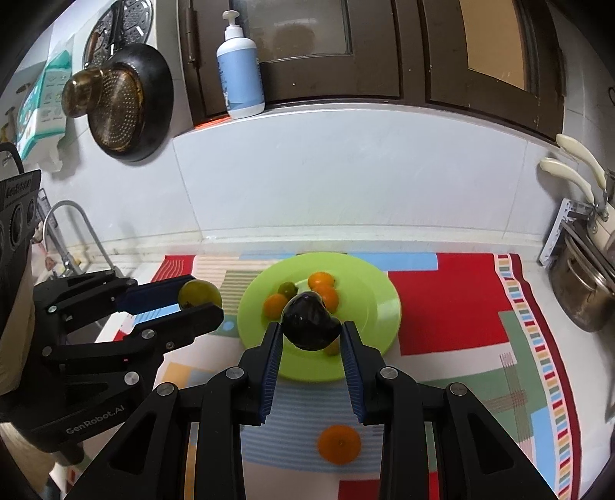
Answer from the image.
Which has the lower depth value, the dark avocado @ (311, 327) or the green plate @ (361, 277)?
The dark avocado.
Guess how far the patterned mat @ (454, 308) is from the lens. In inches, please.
11.7 in.
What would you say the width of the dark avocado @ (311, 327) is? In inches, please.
1.0 in.
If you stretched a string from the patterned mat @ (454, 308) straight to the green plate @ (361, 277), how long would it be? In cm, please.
14.9 cm.
